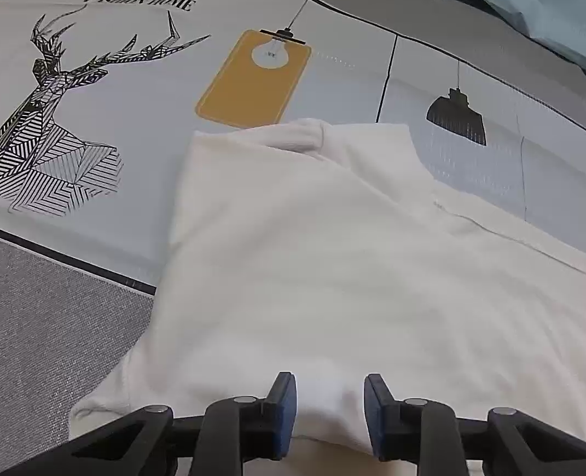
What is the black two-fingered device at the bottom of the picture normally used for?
It is used to grasp and hold objects.

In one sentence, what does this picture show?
A robot gripper's black fingers are in front of a crumpled white cloth lying on a patterned fabric surface.

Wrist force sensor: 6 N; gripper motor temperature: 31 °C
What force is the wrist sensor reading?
6 N

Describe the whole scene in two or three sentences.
A piece of plain white cloth, possibly a garment, lies loosely folded on a pale fabric printed with a geometric deer, a mustard-yellow tag shape and hanging lamp designs. Grey textured material shows at the left, and a bit of light blue fabric is in the top right corner. Two black gripper fingers reach in from the bottom edge.

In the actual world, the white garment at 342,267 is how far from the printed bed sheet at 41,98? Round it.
About 10 in

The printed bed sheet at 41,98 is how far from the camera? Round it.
About 10 in

